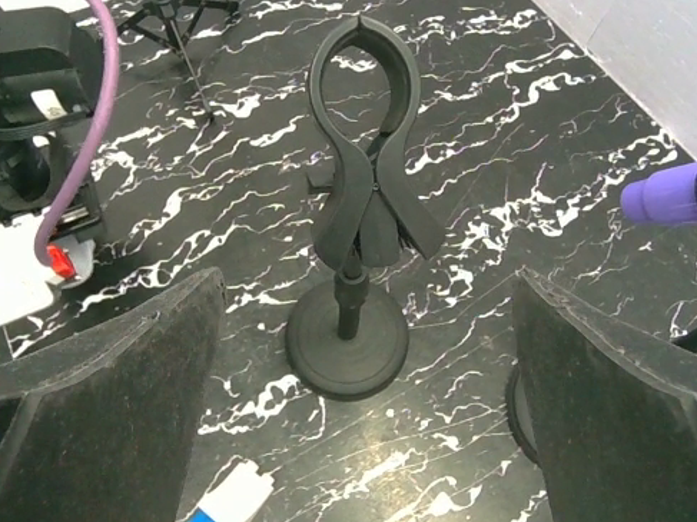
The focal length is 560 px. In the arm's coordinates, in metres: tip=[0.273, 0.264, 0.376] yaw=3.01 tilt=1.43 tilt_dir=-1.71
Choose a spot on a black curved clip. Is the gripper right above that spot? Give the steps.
Black curved clip: pixel (372, 216)
Where the gripper would land: (340, 468)
Gap right in the picture ≈ 0.005 m
Gap up in the picture ≈ 0.053 m
Picture right, in the arm's axes = (cos(yaw), sin(yaw)) = (cos(3.01), sin(3.01)) = (-0.991, 0.131)
Picture up, in the arm's axes = (-sin(yaw), cos(yaw)) = (-0.131, -0.991)
Move = gap right × picture right + gap up × picture up = 0.005 × (-0.991, 0.131) + 0.053 × (-0.131, -0.991) = (-0.012, -0.052) m
Target = tip + move = (0.273, 0.264) + (-0.012, -0.052) = (0.261, 0.212) m
Length of the move = √((-0.012)² + (-0.052)²) = 0.053 m
Lined up (within 0.02 m)? 0.053 ≥ 0.02, so no
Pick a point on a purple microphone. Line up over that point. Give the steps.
Purple microphone: pixel (661, 199)
Where the gripper would land: (340, 468)
Gap right in the picture ≈ 0.160 m
Gap up in the picture ≈ 0.097 m
Picture right, in the arm's axes = (cos(yaw), sin(yaw)) = (cos(3.01), sin(3.01)) = (-0.991, 0.131)
Picture up, in the arm's axes = (-sin(yaw), cos(yaw)) = (-0.131, -0.991)
Move = gap right × picture right + gap up × picture up = 0.160 × (-0.991, 0.131) + 0.097 × (-0.131, -0.991) = (-0.171, -0.075) m
Target = tip + move = (0.273, 0.264) + (-0.171, -0.075) = (0.102, 0.189) m
Length of the move = √((-0.171)² + (-0.075)²) = 0.187 m
Already lined up (within 0.02 m)? 0.187 ≥ 0.02, so no
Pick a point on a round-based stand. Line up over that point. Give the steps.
Round-based stand: pixel (344, 368)
Where the gripper would land: (340, 468)
Gap right in the picture ≈ 0.000 m
Gap up in the picture ≈ 0.077 m
Picture right, in the arm's axes = (cos(yaw), sin(yaw)) = (cos(3.01), sin(3.01)) = (-0.991, 0.131)
Picture up, in the arm's axes = (-sin(yaw), cos(yaw)) = (-0.131, -0.991)
Move = gap right × picture right + gap up × picture up = 0.000 × (-0.991, 0.131) + 0.077 × (-0.131, -0.991) = (-0.010, -0.076) m
Target = tip + move = (0.273, 0.264) + (-0.010, -0.076) = (0.263, 0.188) m
Length of the move = √((-0.010)² + (-0.076)²) = 0.077 m
Already lined up (within 0.02 m)? 0.077 ≥ 0.02, so no
